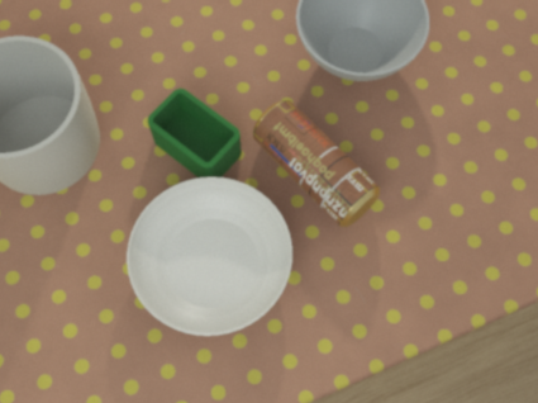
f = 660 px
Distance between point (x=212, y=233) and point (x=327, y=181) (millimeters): 124mm
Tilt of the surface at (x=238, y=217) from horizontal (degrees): 27°
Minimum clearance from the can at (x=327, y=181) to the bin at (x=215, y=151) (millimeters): 13mm
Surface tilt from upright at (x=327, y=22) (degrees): 41°
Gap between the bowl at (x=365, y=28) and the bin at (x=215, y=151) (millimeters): 104mm
